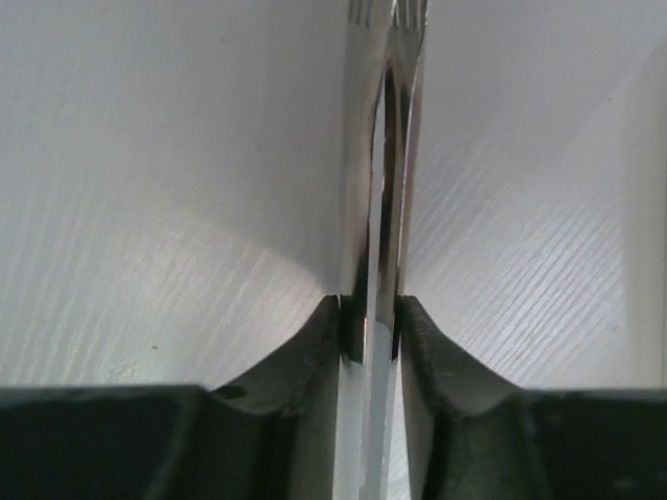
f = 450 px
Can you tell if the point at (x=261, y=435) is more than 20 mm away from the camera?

yes

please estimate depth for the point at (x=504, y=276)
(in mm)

Approximately 158 mm.

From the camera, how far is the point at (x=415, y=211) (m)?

Close to 0.144 m.

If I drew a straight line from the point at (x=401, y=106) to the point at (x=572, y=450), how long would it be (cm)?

11.1 cm or so.

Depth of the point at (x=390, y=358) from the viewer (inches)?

About 5.9 in from the camera.

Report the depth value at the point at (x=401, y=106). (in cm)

I'd say 12.6 cm.

